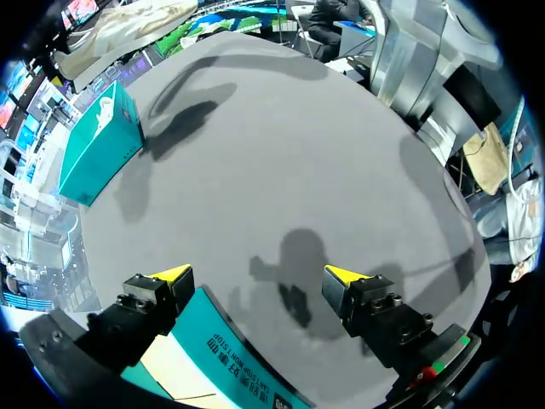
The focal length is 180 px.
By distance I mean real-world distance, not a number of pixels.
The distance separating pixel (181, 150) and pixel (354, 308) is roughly 429 millimeters.
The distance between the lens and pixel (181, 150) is 376 millimeters.
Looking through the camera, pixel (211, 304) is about 265 millimeters away.
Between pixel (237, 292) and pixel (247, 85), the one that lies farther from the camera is pixel (247, 85).
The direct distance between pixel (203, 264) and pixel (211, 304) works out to 74 millimeters.
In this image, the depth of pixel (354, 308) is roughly 67 millimeters.
